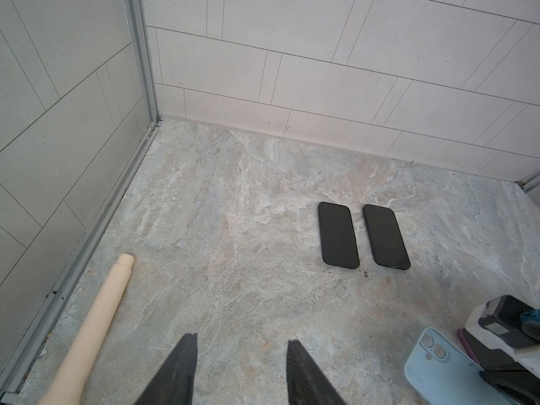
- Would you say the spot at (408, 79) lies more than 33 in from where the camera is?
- no
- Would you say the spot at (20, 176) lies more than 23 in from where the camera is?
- no
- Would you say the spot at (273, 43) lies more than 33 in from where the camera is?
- no
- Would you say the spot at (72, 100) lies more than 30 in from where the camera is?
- no
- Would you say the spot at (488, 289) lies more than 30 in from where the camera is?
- no
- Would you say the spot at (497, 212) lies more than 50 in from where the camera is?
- no
